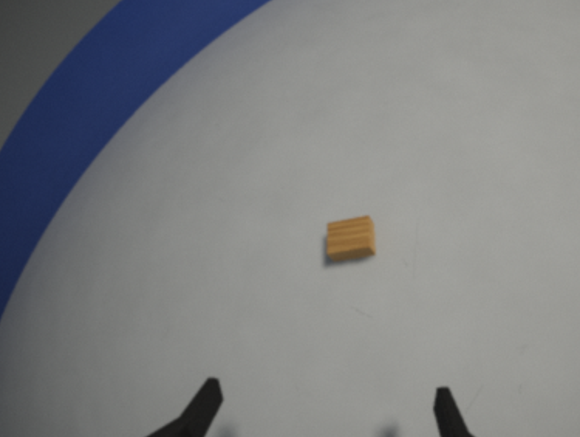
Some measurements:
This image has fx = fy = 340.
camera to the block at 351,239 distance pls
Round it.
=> 22 centimeters from the camera.
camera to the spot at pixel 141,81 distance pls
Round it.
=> 58 centimeters from the camera.
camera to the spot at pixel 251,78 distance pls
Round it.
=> 43 centimeters from the camera.
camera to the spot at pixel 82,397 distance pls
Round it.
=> 32 centimeters from the camera.
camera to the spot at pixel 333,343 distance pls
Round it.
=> 20 centimeters from the camera.
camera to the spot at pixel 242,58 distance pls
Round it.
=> 48 centimeters from the camera.
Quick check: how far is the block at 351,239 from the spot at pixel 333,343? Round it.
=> About 7 centimeters.
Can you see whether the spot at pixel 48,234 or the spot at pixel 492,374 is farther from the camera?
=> The spot at pixel 48,234 is the more distant one.
